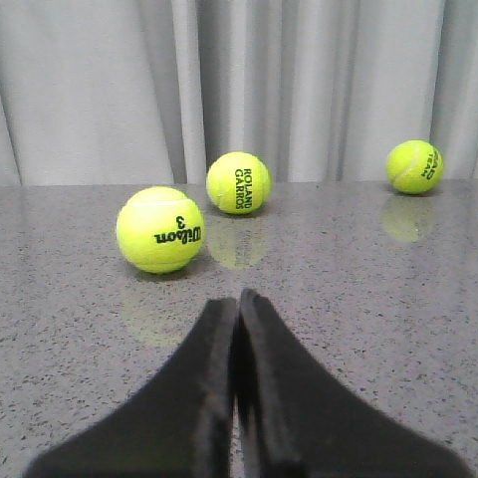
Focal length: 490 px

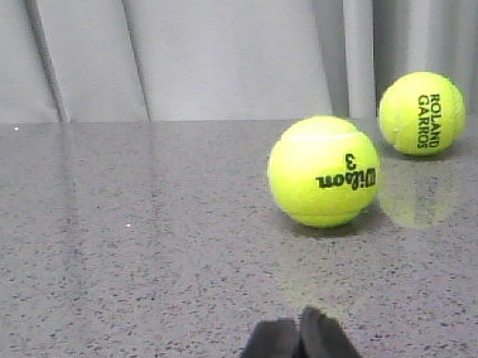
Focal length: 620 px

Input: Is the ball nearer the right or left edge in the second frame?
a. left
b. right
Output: b. right
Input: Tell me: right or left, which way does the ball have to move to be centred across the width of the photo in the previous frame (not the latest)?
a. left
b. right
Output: b. right
